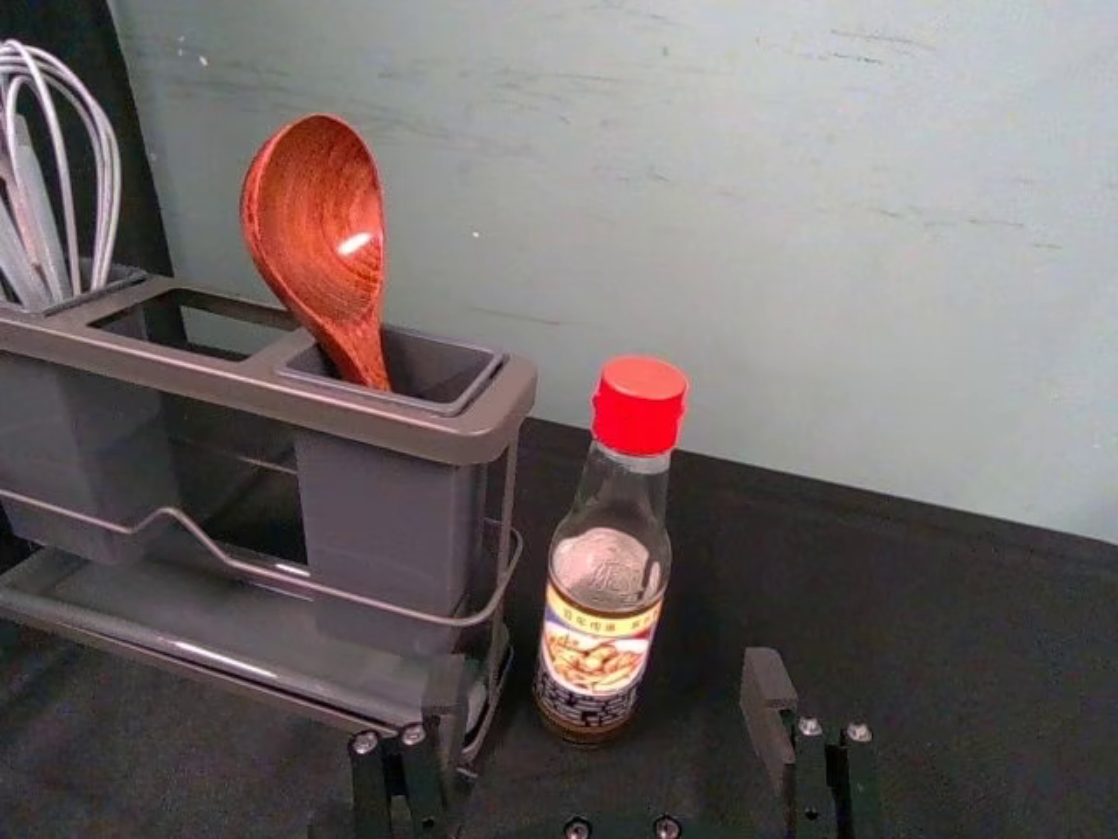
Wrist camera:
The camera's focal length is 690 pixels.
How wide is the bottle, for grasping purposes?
1.7 in
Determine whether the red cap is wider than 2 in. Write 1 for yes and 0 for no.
0
